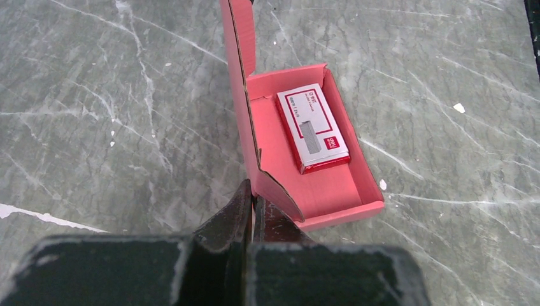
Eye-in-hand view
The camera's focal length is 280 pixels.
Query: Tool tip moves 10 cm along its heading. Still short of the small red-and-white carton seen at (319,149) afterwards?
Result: Nope.
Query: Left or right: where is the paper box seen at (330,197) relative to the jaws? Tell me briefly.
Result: The paper box seen at (330,197)? right.
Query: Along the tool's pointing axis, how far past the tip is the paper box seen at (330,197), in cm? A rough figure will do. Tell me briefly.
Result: 3 cm forward.
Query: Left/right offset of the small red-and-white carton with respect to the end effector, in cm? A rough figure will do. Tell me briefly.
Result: Around 4 cm to the right.
